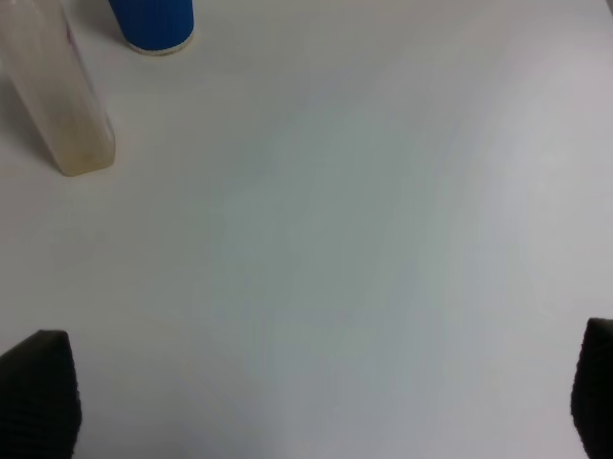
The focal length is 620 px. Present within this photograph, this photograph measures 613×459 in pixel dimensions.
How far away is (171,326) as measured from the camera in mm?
364

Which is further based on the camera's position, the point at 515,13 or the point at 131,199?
the point at 515,13

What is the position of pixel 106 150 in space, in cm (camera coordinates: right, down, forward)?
(-13.4, -5.3, 41.9)

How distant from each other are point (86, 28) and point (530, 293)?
40.8 centimetres

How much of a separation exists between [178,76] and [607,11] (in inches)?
14.77

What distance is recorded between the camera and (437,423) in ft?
1.08

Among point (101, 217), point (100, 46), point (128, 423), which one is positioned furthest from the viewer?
point (100, 46)

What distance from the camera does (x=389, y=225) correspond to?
408mm

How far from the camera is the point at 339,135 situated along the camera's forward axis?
45.7 cm

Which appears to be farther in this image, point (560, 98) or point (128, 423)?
point (560, 98)

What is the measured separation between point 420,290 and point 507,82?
0.688 ft

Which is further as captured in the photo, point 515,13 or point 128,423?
point 515,13

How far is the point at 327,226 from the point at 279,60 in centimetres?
17.1

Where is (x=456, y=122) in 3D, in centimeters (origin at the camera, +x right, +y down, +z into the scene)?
(11.2, -8.0, 46.5)

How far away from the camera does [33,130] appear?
0.45 meters

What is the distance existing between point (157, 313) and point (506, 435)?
20.6cm

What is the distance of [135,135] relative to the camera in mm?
455

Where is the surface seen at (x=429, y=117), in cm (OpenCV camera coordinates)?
(9.3, -8.4, 46.8)

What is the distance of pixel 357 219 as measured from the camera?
411 millimetres

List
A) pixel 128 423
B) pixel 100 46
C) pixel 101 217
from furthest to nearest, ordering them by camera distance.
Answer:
1. pixel 100 46
2. pixel 101 217
3. pixel 128 423

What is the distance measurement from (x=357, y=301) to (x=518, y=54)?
27.3cm

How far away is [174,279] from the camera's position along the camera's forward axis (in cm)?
38.3

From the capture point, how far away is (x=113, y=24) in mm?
528
